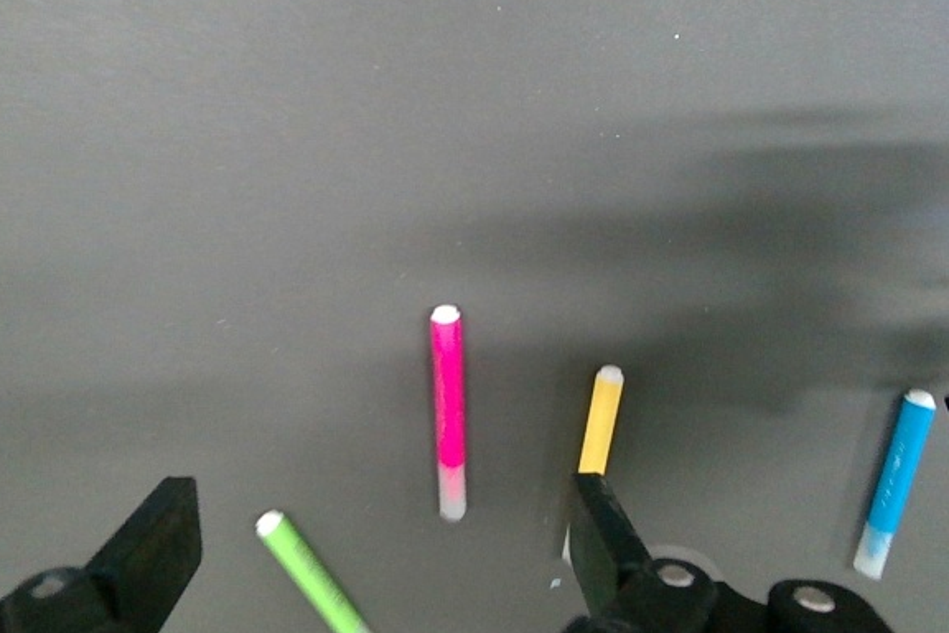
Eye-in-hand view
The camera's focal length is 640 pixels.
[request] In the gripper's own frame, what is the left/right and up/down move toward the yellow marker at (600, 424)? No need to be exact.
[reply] right 11 cm; down 4 cm
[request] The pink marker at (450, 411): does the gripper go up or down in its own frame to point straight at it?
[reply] down
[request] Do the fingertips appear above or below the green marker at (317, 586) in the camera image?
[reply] above
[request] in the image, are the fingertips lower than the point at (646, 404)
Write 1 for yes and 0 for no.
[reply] 1
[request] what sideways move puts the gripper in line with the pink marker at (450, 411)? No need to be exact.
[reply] right 2 cm
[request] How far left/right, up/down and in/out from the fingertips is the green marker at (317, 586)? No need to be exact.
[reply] left 6 cm; down 15 cm; forward 21 cm
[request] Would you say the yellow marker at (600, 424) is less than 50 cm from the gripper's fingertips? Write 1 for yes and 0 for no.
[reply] 1
